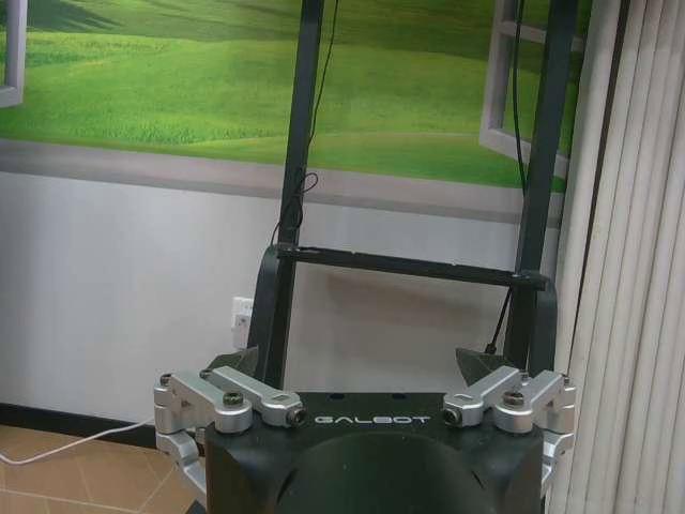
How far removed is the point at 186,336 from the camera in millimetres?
1085

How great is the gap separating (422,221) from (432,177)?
0.355 ft

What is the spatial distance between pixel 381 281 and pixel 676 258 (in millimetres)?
609

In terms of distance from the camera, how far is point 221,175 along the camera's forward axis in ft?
3.436

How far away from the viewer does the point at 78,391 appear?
1122 mm

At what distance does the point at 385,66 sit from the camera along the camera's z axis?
0.996 m

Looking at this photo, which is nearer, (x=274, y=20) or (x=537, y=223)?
(x=537, y=223)

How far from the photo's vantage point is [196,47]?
102.9cm

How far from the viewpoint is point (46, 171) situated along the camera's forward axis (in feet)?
3.553

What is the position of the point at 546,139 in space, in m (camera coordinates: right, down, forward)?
(0.424, -0.247, 0.843)

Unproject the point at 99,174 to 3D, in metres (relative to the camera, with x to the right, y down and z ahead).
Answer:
(-0.616, -0.225, 1.073)

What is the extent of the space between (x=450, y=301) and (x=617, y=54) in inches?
24.71

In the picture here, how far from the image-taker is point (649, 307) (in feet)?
2.770

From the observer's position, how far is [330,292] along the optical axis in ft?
3.439

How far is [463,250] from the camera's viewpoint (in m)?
1.015

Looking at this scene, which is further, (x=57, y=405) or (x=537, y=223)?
(x=57, y=405)

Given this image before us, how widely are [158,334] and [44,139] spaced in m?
0.588

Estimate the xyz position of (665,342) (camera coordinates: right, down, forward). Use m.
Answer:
(0.665, 0.164, 0.841)

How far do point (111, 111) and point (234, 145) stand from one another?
334 mm

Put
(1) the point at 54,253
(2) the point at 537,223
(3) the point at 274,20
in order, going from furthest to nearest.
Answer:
1. (1) the point at 54,253
2. (3) the point at 274,20
3. (2) the point at 537,223

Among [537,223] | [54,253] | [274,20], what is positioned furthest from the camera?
[54,253]

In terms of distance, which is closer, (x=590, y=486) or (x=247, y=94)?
(x=590, y=486)

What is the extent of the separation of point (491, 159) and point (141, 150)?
86.9 cm
